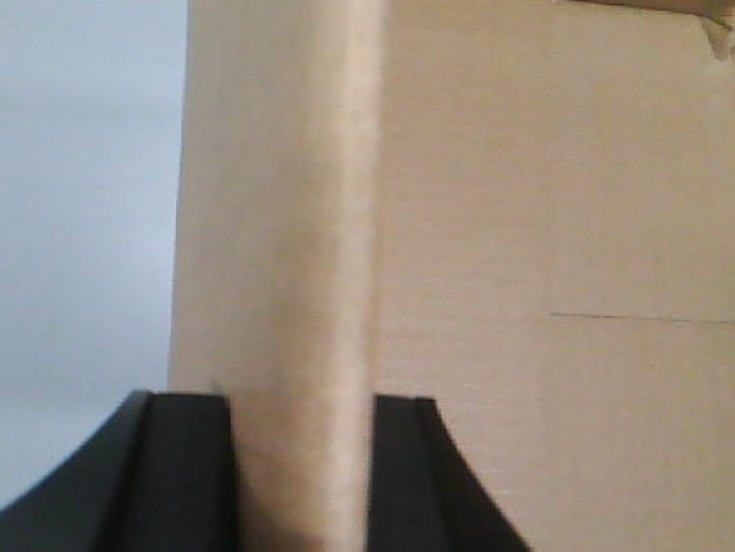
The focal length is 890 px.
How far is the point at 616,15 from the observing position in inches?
14.37

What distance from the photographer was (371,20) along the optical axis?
8.6 cm

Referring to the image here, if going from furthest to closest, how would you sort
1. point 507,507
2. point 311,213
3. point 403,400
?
point 507,507 > point 403,400 > point 311,213

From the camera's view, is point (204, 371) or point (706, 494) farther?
point (706, 494)

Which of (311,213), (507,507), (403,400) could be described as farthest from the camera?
(507,507)

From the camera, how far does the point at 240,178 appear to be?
0.114 meters

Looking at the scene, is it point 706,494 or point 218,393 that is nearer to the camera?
point 218,393

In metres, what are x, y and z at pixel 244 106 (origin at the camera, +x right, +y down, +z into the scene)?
(-0.016, -0.022, 0.114)

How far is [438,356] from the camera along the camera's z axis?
32.5 cm

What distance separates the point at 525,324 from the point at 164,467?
256 mm

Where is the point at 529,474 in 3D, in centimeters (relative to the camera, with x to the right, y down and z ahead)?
(5.7, 7.1, 33.0)

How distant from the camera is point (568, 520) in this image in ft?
1.094

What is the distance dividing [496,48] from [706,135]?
0.310 feet

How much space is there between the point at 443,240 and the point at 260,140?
231mm

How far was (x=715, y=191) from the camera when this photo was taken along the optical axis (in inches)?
14.54

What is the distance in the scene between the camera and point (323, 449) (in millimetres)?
82

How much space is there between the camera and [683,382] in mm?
355

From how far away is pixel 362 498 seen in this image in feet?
0.279

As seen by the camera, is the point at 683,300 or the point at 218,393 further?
the point at 683,300

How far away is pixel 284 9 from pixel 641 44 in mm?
299

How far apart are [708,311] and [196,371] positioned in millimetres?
271

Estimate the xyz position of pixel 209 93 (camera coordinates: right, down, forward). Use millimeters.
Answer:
(-26, -31, 147)
